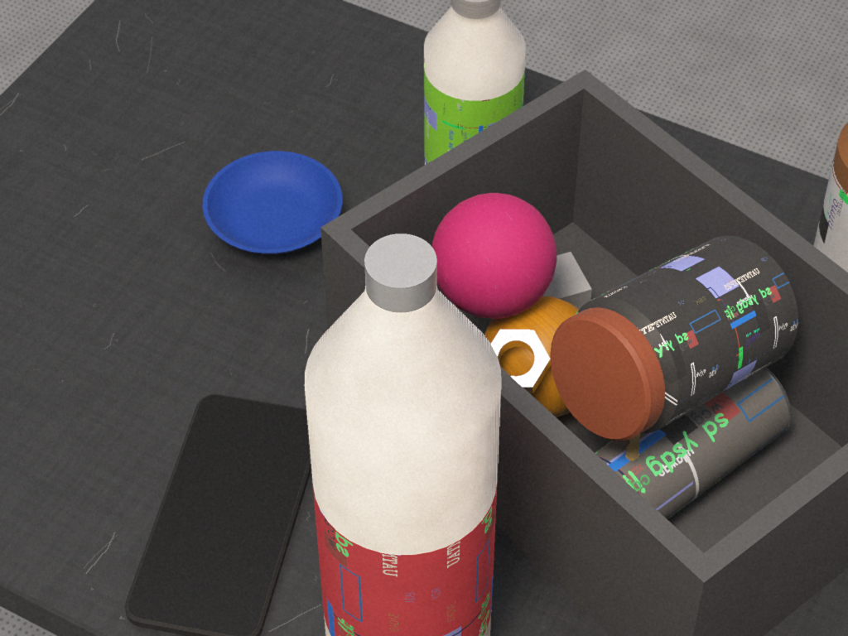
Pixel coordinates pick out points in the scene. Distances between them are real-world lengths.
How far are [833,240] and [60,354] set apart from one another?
0.470 metres

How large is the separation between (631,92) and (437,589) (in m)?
1.711

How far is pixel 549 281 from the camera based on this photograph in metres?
1.065

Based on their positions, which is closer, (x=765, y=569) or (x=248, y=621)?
(x=765, y=569)

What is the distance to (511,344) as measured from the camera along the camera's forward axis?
1064 mm

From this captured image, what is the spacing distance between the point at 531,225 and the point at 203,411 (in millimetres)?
227

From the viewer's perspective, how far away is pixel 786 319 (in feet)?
3.386

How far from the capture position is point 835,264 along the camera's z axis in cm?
104.2

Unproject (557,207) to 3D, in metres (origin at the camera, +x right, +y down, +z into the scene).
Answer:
(0.084, -0.069, 1.197)

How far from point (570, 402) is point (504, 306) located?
0.233 ft

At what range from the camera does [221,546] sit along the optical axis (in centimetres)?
105.9

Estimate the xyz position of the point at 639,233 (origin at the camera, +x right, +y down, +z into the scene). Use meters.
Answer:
(0.132, -0.051, 1.164)

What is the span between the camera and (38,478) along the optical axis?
109.9cm

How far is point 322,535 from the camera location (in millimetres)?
914

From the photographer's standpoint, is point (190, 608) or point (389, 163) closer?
point (190, 608)

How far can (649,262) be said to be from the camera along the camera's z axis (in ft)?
3.844

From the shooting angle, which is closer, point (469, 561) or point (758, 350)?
point (469, 561)

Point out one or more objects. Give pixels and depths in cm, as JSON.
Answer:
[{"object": "nut", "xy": [530, 344], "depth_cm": 105.3}, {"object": "phone", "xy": [224, 520], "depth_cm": 107.0}]
